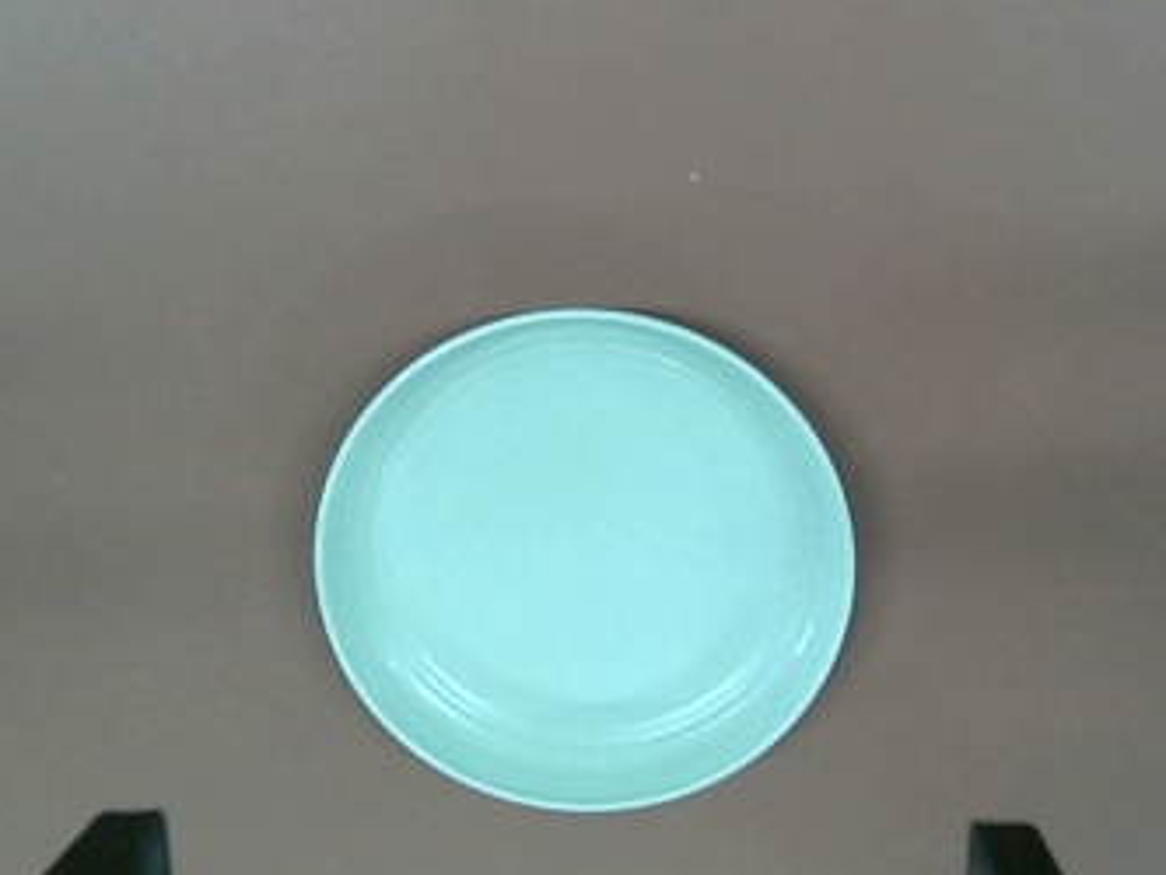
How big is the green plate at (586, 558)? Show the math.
Actual size ≈ 19.9 cm
Edge pixels: (316, 560), (856, 560)
Size in the image = 856 − 316 = 540 px
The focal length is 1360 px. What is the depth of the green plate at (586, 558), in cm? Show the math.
Depth = focal length × actual size ÷ size in the image = 1360 × 19.9 ÷ 540 = 50.1 cm
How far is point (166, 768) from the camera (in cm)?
55.1
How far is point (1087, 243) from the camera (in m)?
0.489
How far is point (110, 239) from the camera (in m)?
0.497
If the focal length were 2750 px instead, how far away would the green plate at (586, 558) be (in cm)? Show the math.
Depth = focal length × actual size ÷ size in the image = 2750 × 19.9 ÷ 540 = 101.3 cm
